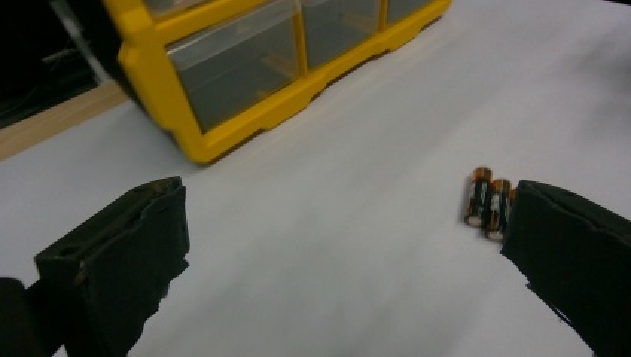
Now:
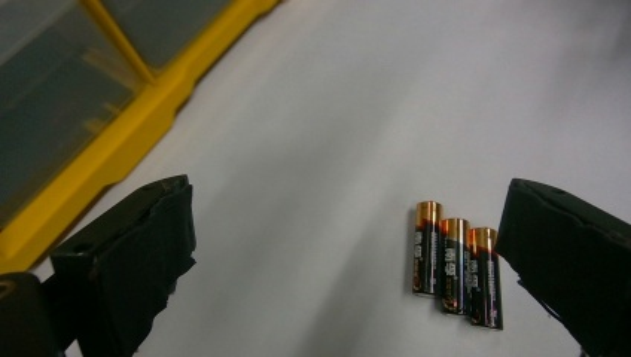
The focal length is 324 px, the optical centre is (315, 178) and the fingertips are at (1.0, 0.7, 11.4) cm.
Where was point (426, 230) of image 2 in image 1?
[478, 182]
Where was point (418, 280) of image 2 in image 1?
[470, 210]
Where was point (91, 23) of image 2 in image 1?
[291, 31]
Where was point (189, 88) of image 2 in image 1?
[323, 86]
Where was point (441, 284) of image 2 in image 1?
[486, 216]
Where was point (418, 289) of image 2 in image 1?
[470, 213]
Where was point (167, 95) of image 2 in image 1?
[311, 85]
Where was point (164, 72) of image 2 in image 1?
[313, 71]
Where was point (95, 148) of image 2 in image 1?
[260, 105]
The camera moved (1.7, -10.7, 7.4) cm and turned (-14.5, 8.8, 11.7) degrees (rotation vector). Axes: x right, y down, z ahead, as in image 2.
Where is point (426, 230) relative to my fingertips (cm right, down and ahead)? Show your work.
In image 1: (478, 182)
Lens distortion: small
With the camera's turn undone = (478, 182) rotated by (14.5, -8.8, -11.7) degrees = (414, 73)
Disparity in y = 73 - 230 = -157 px
Pixels from centre = 73 - 178 = -105 px
Depth = (focal length · move down - pixels from centre · move ahead) / disparity = (324 · (-10.7) - (-105) · 7.4) / (-157) = (-3466.8 - (-777)) / (-157) = -2689.8 / (-157) = 17.1 cm
Right of the camera = (x - centre x) · depth / focal length = (426 - 315) · 17.1 / 324 = 5.9 cm
Down from the camera = (y - centre y) · depth / focal length = (230 - 178) · 17.1 / 324 = 2.7 cm
Offset = (right, down, depth) - fingertips = (5.9, 2.7, 17.1) - (1.0, 0.7, 11.4) = (4.9, 2.0, 5.7) cm
Between the fingers? no
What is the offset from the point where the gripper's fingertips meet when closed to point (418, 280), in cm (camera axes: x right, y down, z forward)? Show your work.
In image 1: (470, 210)
Lens distortion: small
With the camera's turn undone = (470, 210) rotated by (14.5, -8.8, -11.7) degrees = (410, 102)
Disparity in y = 102 - 280 = -178 px
Pixels from centre = 102 - 178 = -76 px
Depth = (focal length · move down - pixels from centre · move ahead) / disparity = (324 · (-10.7) - (-76) · 7.4) / (-178) = (-3466.8 - (-562.4)) / (-178) = -2904.4 / (-178) = 16.3 cm
Right of the camera = (x - centre x) · depth / focal length = (418 - 315) · 16.3 / 324 = 5.2 cm
Down from the camera = (y - centre y) · depth / focal length = (280 - 178) · 16.3 / 324 = 5.1 cm
Offset = (right, down, depth) - fingertips = (5.2, 5.1, 16.3) - (1.0, 0.7, 11.4) = (4.2, 4.4, 4.9) cm
Between the fingers? no
